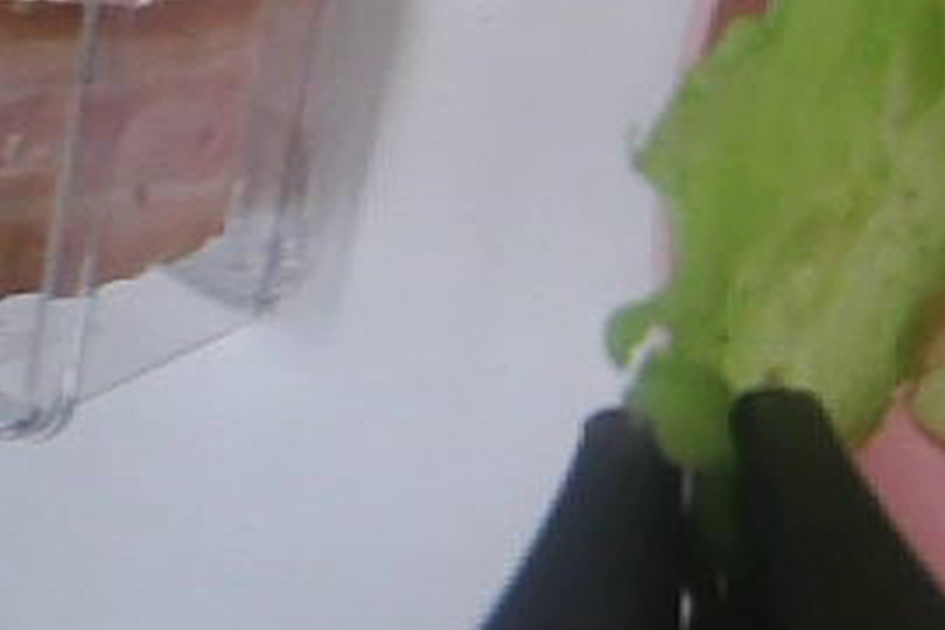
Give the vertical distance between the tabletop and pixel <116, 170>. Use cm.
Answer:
4.1
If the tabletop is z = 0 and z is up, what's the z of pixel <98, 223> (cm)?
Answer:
4.2
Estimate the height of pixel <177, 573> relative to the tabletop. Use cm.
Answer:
0.0
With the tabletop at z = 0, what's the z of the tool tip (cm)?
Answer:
11.3
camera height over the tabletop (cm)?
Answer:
21.2
